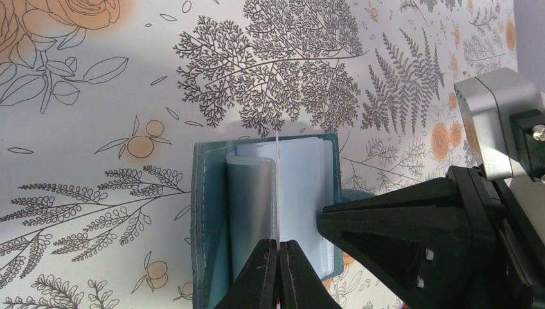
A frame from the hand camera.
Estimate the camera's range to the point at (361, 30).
I'd say 22.5 cm.
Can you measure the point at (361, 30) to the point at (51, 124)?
Just about 21.6 cm.
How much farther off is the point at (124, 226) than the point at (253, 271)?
It's 5.7 cm farther away.
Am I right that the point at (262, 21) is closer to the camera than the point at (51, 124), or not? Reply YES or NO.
NO
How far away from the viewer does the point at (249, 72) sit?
16.5 cm, roughly.
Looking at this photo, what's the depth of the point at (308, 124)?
19.2 cm, roughly.
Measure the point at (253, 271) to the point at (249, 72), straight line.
roughly 12.3 cm
